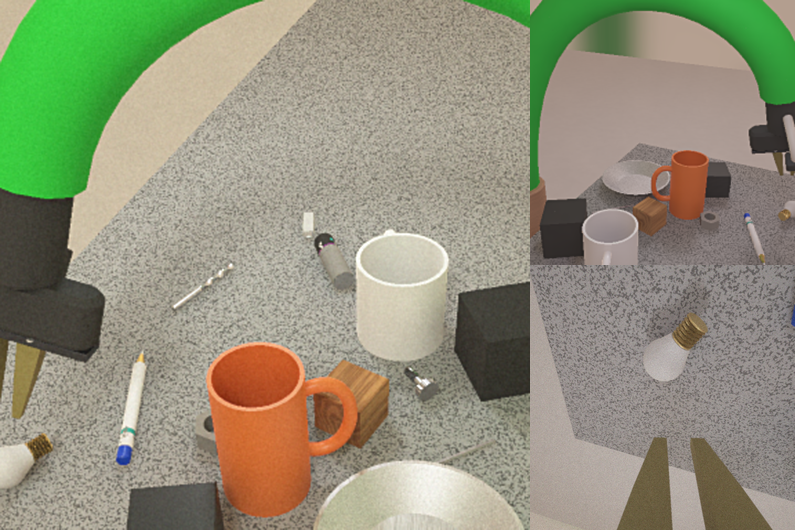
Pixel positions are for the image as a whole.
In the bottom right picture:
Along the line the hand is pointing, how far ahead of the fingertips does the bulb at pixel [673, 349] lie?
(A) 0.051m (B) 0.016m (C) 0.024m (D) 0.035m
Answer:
(A)
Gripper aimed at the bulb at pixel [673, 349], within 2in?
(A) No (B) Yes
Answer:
(B)
